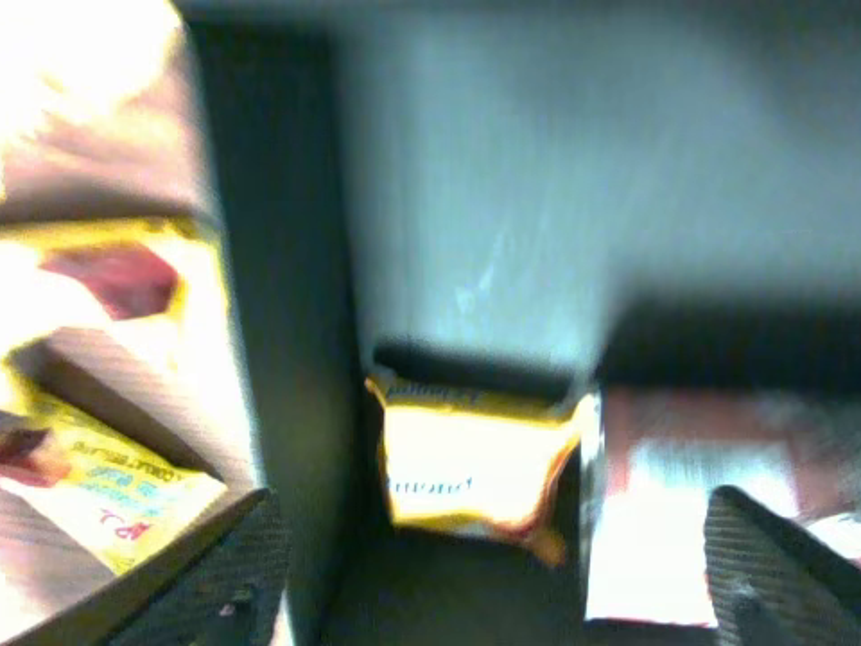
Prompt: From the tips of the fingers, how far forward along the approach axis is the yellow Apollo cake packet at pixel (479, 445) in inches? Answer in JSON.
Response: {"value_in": 3.3}

